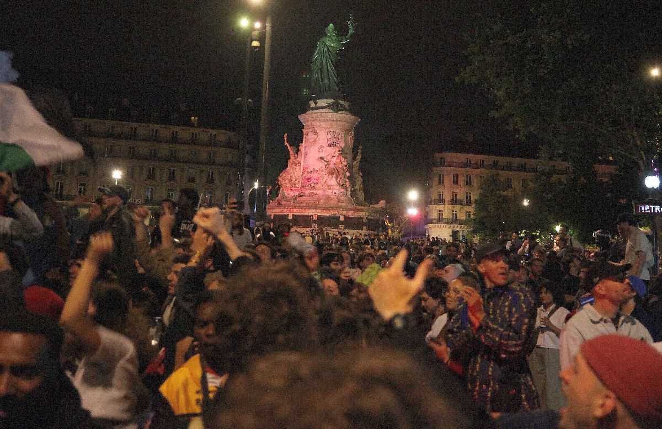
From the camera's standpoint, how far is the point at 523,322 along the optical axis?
182 inches

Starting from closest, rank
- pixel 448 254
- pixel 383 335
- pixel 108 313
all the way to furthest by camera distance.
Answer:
pixel 383 335 → pixel 108 313 → pixel 448 254

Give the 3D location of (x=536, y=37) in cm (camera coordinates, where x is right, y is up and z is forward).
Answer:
(605, 522, 2169)

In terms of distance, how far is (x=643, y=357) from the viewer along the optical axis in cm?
230

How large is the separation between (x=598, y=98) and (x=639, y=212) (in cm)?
828

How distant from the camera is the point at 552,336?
25.5 ft

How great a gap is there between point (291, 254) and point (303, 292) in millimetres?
4460

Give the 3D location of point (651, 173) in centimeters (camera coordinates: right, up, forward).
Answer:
(762, 96, 1750)

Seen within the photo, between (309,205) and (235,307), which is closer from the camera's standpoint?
(235,307)

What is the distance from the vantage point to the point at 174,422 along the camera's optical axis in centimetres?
337

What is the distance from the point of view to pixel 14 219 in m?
4.59

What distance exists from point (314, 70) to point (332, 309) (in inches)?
1941

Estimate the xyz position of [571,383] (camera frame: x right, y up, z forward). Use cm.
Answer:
(80, -56, 246)

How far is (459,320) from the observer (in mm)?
5039

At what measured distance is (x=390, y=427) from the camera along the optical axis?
141 centimetres

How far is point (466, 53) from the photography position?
24.9 meters

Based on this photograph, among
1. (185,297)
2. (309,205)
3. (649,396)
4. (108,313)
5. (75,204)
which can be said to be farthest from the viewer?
(309,205)

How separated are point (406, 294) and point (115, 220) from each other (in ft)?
14.2

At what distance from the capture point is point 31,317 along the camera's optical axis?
2.78 m

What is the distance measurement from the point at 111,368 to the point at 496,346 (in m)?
2.42

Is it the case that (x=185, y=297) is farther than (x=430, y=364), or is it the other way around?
(x=185, y=297)

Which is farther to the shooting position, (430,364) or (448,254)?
(448,254)

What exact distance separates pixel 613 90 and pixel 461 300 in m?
18.4
